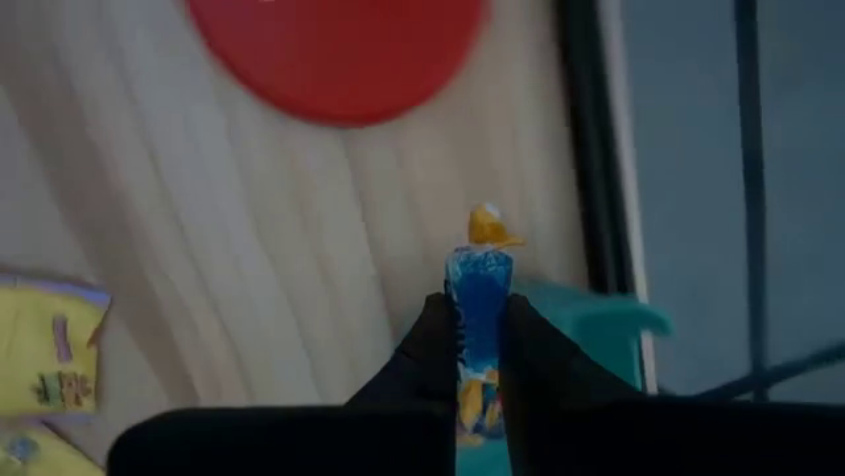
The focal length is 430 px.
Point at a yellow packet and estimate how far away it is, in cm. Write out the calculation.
Pixel: (50, 321)
Opposite edges: (52, 294), (52, 413)
Size in the image = 413 − 294 = 119 px
Physical size ≈ 6.2 cm
Depth = focal length × physical size ÷ size in the image = 430 × 6.2 ÷ 119 = 22.4 cm
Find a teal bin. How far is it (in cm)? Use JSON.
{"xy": [597, 324], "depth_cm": 25.6}
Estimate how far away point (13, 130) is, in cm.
20.2
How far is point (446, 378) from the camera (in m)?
0.065
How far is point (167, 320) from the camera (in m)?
0.232
